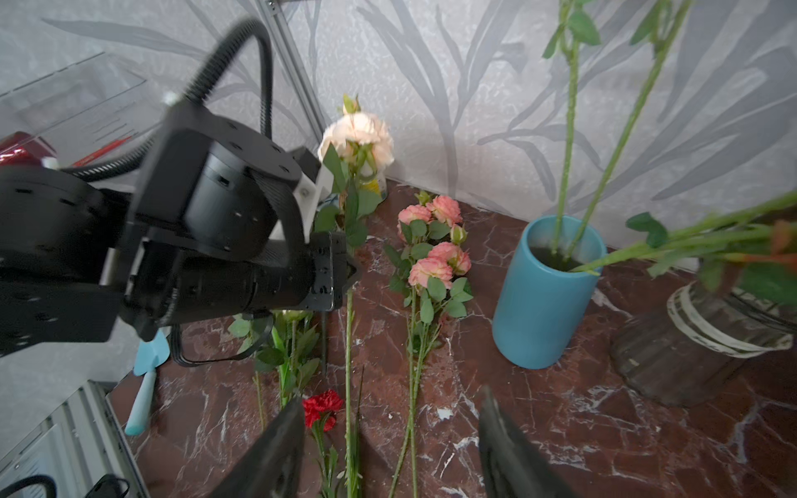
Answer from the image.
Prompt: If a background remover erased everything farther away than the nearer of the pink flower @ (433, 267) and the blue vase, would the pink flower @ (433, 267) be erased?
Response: yes

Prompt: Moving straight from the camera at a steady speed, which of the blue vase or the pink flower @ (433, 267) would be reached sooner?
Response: the blue vase

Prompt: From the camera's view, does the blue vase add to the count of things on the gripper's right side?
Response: yes

